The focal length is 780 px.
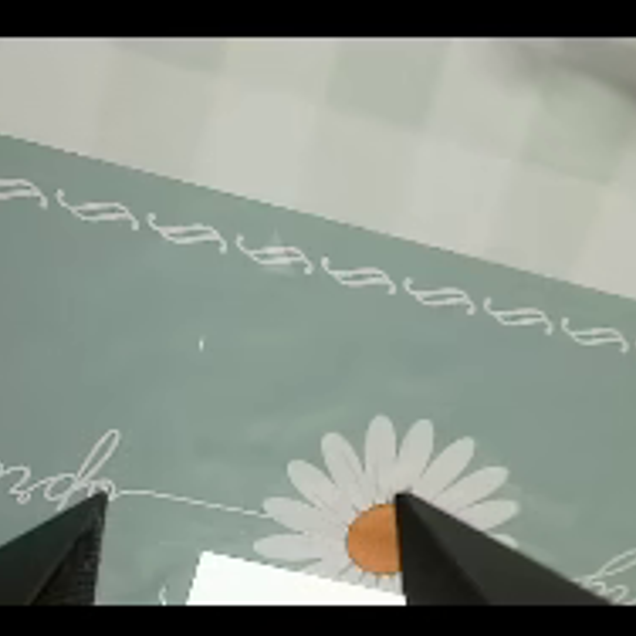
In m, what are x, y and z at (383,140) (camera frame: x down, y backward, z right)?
(-0.069, -0.312, 0.025)

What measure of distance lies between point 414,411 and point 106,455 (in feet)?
0.452

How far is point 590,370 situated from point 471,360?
5.4cm

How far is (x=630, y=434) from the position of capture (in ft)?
1.205

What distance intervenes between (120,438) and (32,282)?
0.077m

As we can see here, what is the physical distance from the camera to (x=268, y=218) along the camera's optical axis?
31.4 centimetres

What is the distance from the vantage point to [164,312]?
319mm

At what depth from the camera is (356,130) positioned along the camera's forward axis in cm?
30.9

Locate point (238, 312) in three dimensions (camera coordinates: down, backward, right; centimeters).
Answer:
(-0.2, -32.4, -3.3)

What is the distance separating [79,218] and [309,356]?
0.111m

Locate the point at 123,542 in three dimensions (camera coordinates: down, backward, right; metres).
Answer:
(0.103, -0.344, -0.089)

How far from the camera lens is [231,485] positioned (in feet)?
1.130

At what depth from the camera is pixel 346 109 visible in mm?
306

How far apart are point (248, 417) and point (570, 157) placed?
169 mm

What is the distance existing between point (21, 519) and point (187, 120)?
0.620ft

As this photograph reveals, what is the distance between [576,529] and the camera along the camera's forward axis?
1.234 feet

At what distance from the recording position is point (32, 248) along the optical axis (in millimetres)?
303

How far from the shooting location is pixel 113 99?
0.955ft
